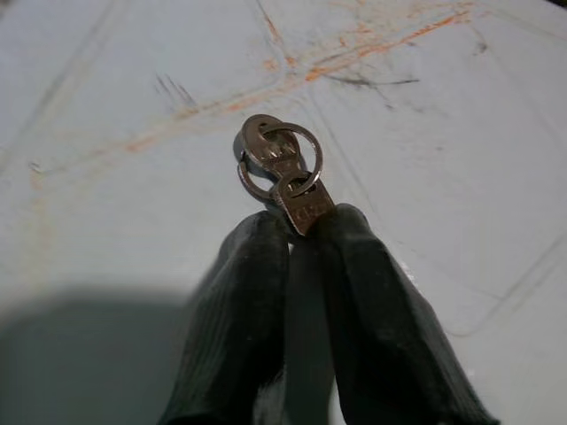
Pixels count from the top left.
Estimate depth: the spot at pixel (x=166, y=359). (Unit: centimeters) approximately 8.4 cm
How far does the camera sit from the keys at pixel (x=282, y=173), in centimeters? approximately 11.6 cm
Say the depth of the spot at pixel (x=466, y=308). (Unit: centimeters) approximately 11.0 cm
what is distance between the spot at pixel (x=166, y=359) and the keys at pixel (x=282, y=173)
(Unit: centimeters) approximately 6.3 cm
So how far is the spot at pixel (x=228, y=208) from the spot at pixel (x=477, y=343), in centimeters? approximately 8.6 cm
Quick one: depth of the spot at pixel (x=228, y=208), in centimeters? approximately 10.3 cm
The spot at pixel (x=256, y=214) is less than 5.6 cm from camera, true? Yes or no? no
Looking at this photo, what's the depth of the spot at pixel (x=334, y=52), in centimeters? approximately 13.8 cm
